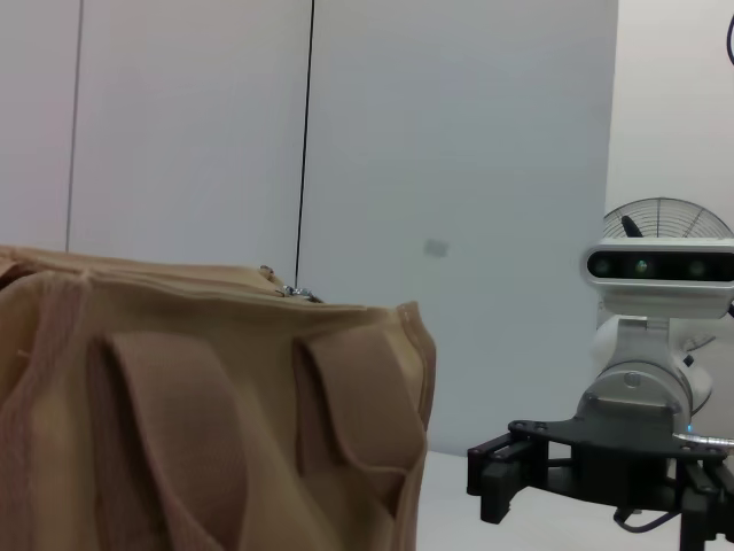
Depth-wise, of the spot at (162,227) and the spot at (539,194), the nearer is the spot at (162,227).
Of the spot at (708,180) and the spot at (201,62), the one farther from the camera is the spot at (708,180).
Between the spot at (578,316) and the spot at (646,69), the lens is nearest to the spot at (578,316).
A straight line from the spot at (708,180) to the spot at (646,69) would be 40.5 cm long.
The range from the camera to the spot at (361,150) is 94.1 cm.
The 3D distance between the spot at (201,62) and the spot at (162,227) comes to 18.4 cm.
